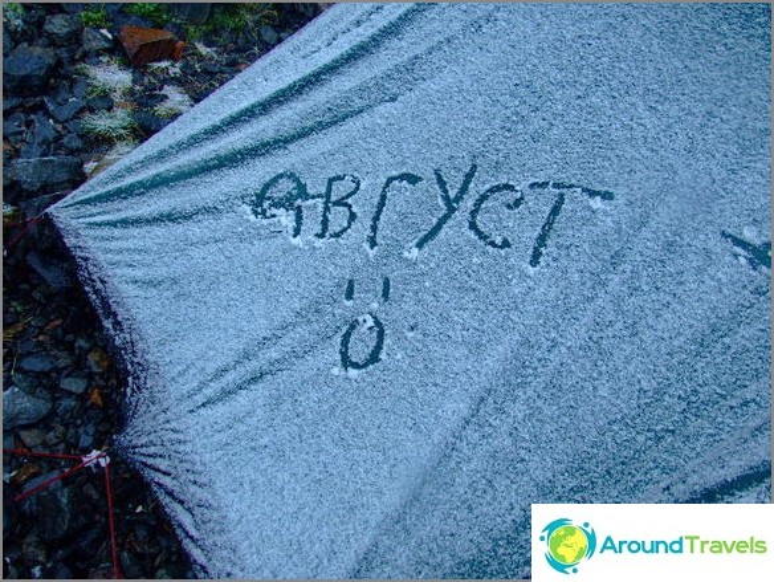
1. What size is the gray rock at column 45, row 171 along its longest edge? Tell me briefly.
Best guess, 0.10 m.
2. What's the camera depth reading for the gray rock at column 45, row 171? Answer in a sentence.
That's 1.43 m.
